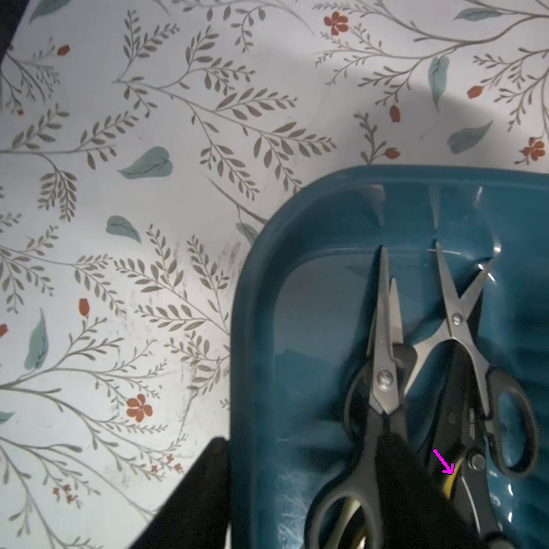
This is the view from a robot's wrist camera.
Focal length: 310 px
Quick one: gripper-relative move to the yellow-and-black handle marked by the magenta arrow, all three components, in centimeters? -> right 6.7 cm, down 5.0 cm and forward 2.5 cm
